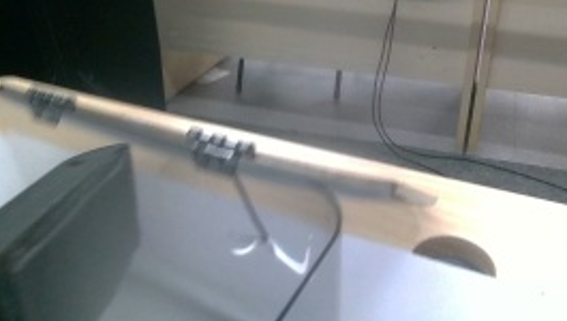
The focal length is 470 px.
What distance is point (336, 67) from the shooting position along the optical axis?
145.6 centimetres

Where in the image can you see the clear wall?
(182, 227)

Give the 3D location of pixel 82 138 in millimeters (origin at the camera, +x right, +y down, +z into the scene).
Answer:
(-95, -11, 226)

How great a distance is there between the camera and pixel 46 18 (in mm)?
1334

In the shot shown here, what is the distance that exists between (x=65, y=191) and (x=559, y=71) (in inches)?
54.36

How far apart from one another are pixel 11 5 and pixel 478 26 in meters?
1.279

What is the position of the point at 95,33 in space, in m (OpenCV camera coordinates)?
(-0.542, -0.370, 1.357)

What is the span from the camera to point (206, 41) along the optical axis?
163.3 centimetres

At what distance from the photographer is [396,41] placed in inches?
51.87

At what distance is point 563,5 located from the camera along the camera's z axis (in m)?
1.092

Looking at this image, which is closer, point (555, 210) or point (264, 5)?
point (555, 210)

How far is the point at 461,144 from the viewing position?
145.5 cm

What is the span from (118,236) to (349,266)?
7.32 inches

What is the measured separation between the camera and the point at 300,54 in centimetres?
149.4

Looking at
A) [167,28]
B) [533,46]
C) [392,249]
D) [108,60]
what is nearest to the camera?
[392,249]

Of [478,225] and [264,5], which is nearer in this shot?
[478,225]

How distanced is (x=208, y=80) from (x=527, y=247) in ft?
6.225

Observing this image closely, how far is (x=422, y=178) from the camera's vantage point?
34.3 centimetres
